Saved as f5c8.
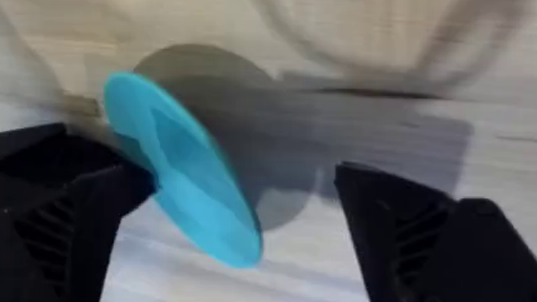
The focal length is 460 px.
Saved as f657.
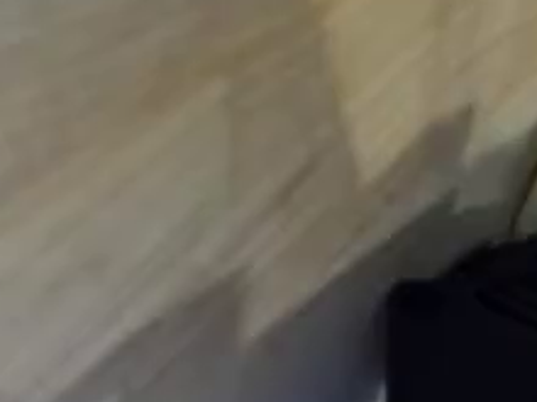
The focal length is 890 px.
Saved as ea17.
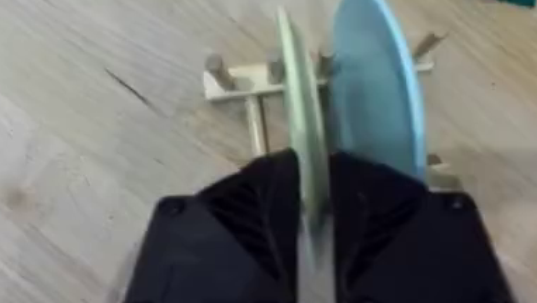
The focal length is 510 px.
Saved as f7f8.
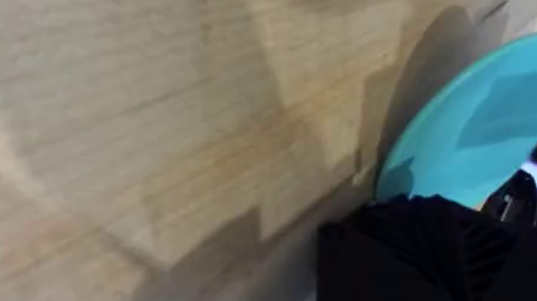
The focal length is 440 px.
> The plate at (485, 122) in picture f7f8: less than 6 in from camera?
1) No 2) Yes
1
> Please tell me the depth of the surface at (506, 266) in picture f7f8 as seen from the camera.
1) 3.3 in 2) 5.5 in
2
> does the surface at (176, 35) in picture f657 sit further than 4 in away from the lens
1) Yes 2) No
2
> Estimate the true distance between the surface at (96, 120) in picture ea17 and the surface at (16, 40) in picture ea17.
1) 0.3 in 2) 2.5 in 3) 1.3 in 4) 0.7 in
2
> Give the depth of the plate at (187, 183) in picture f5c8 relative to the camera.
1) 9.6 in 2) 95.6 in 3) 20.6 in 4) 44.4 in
1
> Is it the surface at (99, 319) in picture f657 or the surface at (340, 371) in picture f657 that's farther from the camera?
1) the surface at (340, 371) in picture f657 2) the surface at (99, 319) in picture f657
1
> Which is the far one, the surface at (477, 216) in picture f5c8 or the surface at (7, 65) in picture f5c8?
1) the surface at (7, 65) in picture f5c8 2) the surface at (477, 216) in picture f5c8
1
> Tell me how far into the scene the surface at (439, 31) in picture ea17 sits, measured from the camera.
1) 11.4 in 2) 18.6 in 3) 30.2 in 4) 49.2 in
1
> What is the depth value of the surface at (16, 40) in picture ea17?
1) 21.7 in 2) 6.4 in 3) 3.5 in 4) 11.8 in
4
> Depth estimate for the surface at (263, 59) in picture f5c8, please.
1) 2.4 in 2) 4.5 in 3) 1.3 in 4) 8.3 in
4
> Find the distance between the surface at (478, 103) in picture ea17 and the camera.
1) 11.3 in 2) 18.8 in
1
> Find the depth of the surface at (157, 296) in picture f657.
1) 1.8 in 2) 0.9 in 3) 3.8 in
3
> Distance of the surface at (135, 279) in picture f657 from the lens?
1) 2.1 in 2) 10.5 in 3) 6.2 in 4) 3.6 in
4
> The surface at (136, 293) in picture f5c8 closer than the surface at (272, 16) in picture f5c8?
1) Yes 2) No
2
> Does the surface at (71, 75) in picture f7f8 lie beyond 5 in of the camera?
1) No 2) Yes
1
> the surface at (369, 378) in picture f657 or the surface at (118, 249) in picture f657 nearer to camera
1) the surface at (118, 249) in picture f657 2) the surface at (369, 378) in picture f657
1
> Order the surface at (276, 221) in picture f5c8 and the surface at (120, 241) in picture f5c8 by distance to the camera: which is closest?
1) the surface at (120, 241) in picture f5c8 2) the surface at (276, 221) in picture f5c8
2
